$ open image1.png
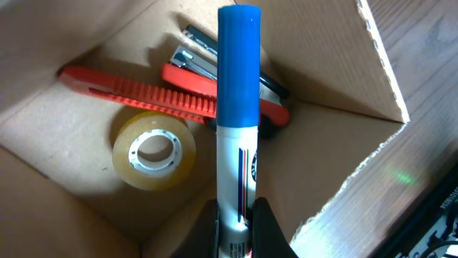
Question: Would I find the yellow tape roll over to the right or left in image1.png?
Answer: left

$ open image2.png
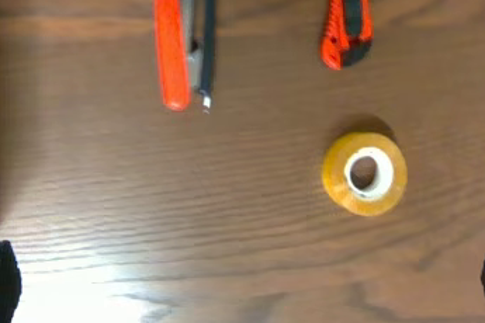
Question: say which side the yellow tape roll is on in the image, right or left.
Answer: right

